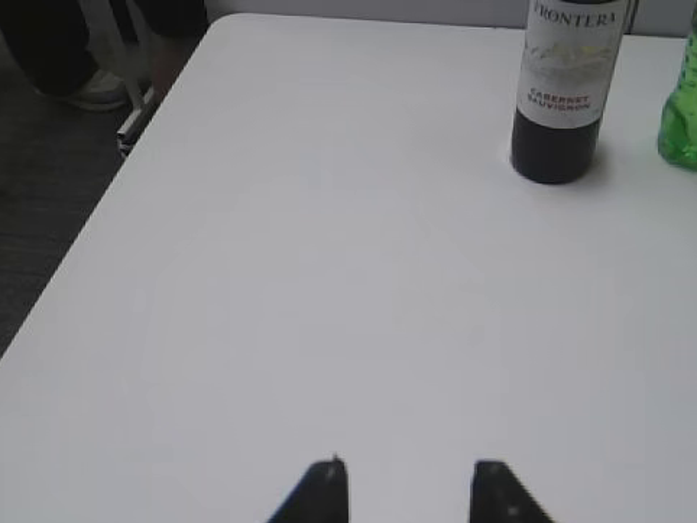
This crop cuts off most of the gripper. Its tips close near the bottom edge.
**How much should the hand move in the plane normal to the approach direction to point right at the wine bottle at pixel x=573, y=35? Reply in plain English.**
The in-plane displacement from the gripper axis to the wine bottle at pixel x=573, y=35 amounts to 10.5cm to the right and 8.7cm up.

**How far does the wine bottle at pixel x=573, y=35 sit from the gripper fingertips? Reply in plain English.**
Right now, the wine bottle at pixel x=573, y=35 is 39.9cm from the gripper tips.

